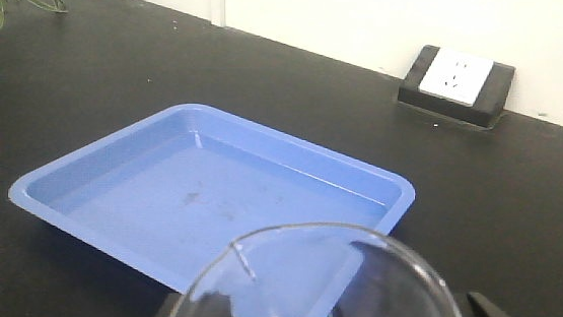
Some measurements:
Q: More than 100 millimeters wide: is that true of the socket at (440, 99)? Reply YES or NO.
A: YES
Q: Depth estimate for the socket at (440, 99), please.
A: 76 centimeters
